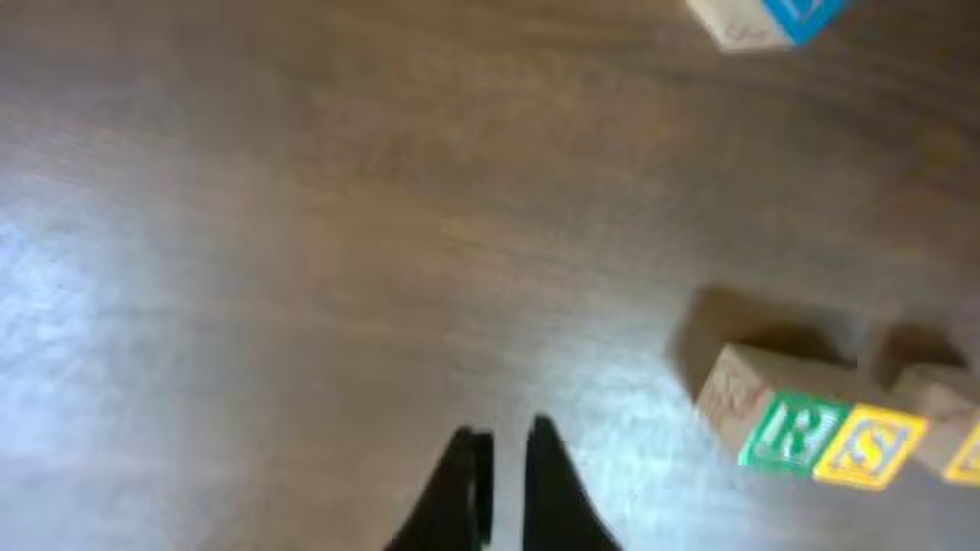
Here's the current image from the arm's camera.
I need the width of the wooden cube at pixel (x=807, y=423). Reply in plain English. roughly 4.3 cm
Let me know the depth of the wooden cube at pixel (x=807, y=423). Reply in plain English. Depth: 16.7 cm.
